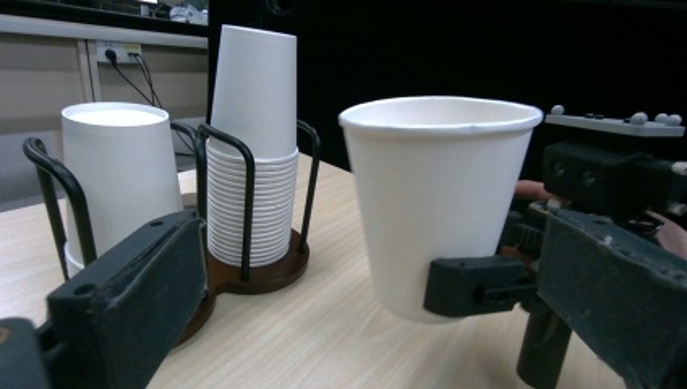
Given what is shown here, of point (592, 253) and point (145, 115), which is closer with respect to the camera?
point (592, 253)

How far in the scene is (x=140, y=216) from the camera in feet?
0.68

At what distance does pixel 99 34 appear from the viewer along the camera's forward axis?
1366 mm

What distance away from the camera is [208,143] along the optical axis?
276 mm

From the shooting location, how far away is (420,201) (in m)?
0.14

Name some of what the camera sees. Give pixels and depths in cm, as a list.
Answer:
- cup [438, 201]: 13.5 cm

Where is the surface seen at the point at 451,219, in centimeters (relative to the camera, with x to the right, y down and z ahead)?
(4.2, 1.0, 13.8)

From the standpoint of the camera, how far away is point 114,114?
0.20 metres

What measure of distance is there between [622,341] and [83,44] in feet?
5.69

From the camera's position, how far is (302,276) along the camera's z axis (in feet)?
1.06

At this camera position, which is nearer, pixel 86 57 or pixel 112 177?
pixel 112 177

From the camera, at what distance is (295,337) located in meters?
0.26

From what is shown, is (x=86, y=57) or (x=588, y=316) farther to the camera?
(x=86, y=57)

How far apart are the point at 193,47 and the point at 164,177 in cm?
164.1

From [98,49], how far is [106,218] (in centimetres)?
155.4

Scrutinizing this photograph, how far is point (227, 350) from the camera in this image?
0.24m

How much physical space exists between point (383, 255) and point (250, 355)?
0.14m

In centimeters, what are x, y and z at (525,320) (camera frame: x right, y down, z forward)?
(16.5, 11.3, 31.6)
